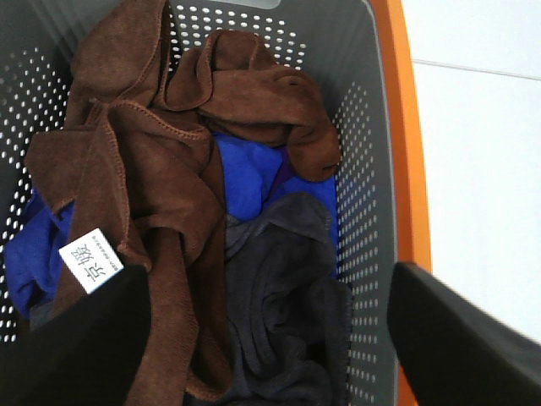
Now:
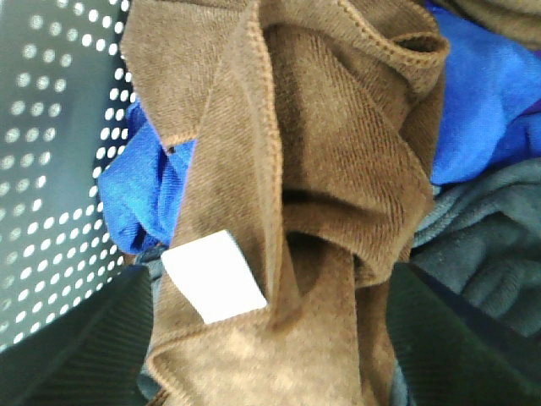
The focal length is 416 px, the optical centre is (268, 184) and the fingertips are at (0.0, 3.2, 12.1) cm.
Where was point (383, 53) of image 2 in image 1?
[175, 134]
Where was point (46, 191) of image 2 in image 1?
out of view
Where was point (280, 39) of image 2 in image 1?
[122, 137]
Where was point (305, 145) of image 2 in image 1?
[143, 183]
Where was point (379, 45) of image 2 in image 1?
[172, 130]
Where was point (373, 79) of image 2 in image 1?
[175, 150]
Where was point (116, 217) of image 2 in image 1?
[16, 277]
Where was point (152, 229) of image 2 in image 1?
[44, 285]
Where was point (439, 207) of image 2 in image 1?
[239, 231]
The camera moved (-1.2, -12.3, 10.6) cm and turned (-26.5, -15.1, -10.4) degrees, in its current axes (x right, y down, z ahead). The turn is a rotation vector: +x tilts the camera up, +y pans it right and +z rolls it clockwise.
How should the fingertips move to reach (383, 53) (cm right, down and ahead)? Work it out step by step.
In image 1: (175, 134)
Lens distortion: small
With the camera's turn undone = (175, 134) rotated by (26.5, 15.1, 10.4) degrees = (313, -95)
Shift in y = -95 - 53 = -148 px
Pixels from centre = -95 - 184 = -279 px
Depth = (focal length × move down - pixels from centre × move ahead) / shift = (416 × (-12.3) - (-279) × 10.6) / (-148) = (-5116.8 - (-2957.4)) / (-148) = -2159.4 / (-148) = 14.6 cm
Right of the camera = (x - centre x) × depth / focal length = (383 - 268) × 14.6 / 416 = 4.0 cm
Down from the camera = (y - centre y) × depth / focal length = (53 - 184) × 14.6 / 416 = -4.6 cm
From the fingertips = (right, down, depth) - fingertips = (4.0, -4.6, 14.6) - (0.0, 3.2, 12.1) = (4.0, -7.8, 2.5) cm
Between the fingers? no
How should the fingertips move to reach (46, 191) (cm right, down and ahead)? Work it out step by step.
In image 1: out of view, so can't triangulate
Depth by eye ≈ 18.0 cm
Right of the camera = (x - centre x) × depth / focal length = (46 - 268) × 18.0 / 416 = -9.6 cm
Down from the camera = (y - centre y) × depth / focal length = (191 - 184) × 18.0 / 416 = 0.3 cm
From the fingertips = (right, down, depth) - fingertips = (-9.6, 0.3, 18.0) - (0.0, 3.2, 12.1) = (-9.6, -2.9, 5.9) cm
Between the fingers? no
